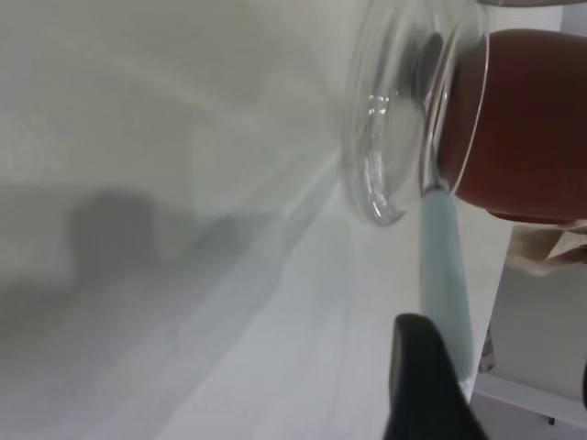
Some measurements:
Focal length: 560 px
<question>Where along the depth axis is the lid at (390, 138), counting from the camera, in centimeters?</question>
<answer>It's 20.8 cm away.</answer>
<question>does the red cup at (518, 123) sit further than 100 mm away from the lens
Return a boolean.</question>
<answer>True</answer>
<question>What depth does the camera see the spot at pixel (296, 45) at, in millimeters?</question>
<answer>133 mm, roughly.</answer>
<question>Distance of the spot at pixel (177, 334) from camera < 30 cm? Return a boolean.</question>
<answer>True</answer>
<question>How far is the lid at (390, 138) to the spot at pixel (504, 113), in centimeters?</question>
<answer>approx 7.3 cm</answer>
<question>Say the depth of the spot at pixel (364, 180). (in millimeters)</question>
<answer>The depth is 195 mm.</answer>
